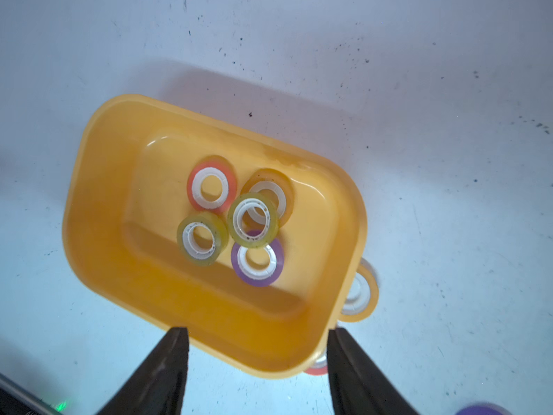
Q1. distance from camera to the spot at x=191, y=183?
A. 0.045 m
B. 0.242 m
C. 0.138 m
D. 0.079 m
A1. B

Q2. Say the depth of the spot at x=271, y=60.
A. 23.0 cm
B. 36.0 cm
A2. A

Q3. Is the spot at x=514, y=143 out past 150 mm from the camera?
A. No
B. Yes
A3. B

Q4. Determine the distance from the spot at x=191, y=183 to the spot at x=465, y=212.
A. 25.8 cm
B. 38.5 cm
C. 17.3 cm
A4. A

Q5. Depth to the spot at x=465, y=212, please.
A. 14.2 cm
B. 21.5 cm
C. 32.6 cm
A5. B

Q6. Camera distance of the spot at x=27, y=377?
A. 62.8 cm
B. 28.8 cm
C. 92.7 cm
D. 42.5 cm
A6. B

